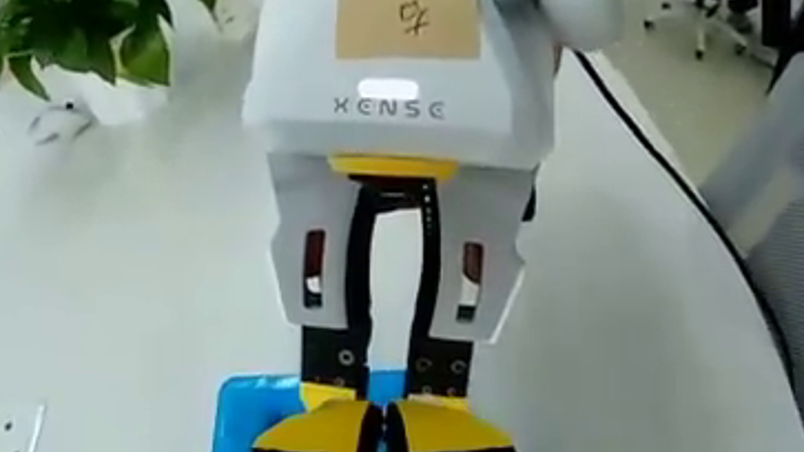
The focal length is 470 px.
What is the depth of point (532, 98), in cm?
9.0
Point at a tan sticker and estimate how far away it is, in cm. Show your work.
Pixel: (386, 21)
Endpoints: (337, 21), (479, 21)
Span in pixels = 479 − 337 = 142 px
Physical span ≈ 2.5 cm
Distance = focal length × physical span ÷ span in pixels = 470 × 2.5 ÷ 142 = 8.3 cm
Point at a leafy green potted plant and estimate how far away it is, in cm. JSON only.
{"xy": [71, 12], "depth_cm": 39.2}
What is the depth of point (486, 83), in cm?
7.7
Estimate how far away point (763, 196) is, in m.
0.299
